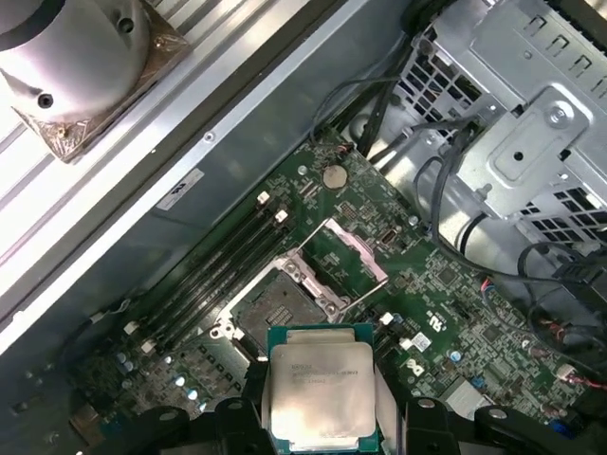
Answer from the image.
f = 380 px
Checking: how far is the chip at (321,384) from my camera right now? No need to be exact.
6 in

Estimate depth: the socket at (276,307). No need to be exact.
12 in

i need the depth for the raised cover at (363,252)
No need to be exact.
11 in

